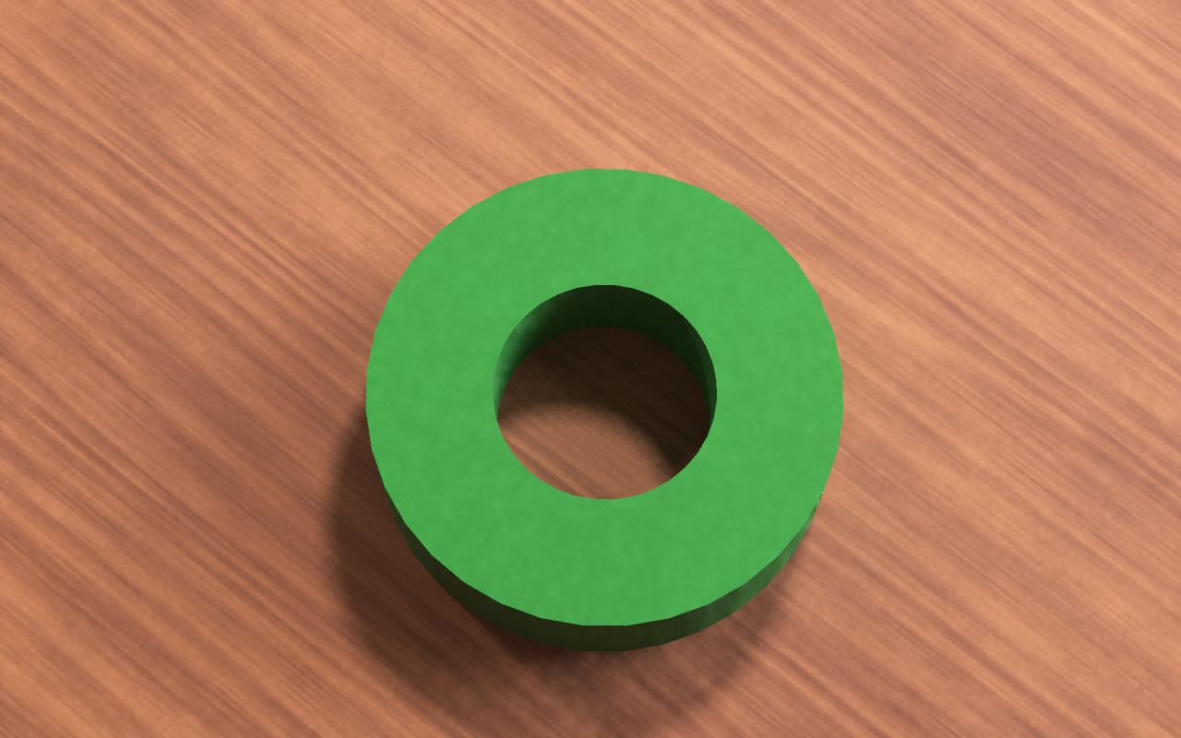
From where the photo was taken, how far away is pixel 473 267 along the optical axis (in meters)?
0.354

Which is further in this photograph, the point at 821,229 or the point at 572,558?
the point at 821,229

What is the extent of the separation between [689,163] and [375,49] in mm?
53

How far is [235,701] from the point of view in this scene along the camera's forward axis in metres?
0.354

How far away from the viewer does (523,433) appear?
36.7 cm

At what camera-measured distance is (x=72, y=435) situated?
0.366m

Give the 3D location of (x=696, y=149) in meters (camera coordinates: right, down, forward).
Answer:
(0.016, -0.034, 0.380)

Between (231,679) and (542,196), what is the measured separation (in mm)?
84

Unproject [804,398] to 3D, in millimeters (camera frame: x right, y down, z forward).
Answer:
(30, 4, 349)

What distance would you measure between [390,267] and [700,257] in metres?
0.050

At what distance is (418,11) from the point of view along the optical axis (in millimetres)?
387

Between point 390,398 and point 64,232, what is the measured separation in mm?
64

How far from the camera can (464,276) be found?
35.4cm

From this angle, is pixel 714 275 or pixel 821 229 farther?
pixel 821 229

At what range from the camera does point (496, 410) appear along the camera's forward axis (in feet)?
1.197

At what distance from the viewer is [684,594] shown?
340 mm

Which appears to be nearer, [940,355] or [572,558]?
[572,558]

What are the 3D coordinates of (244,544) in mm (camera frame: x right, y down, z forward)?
(-51, 26, 361)

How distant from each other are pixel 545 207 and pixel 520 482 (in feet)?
0.137

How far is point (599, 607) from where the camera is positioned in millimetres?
339

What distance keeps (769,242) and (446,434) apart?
55 millimetres
